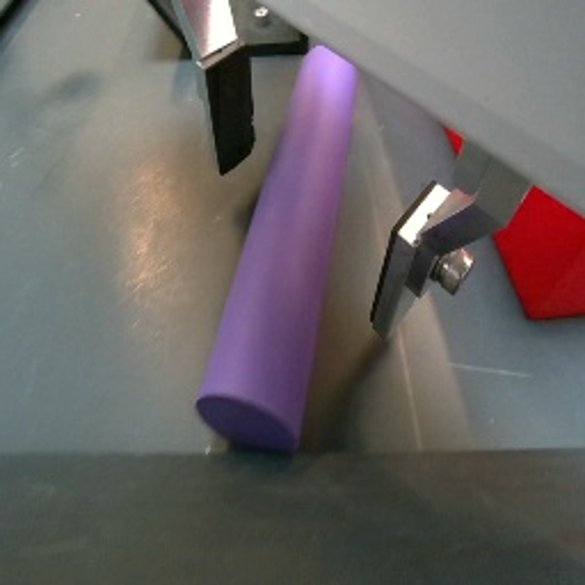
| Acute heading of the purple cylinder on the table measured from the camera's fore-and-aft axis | 15° |
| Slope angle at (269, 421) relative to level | 86° |
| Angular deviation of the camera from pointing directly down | 37° |
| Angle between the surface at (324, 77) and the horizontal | 7° |
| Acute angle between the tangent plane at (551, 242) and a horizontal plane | 90° |
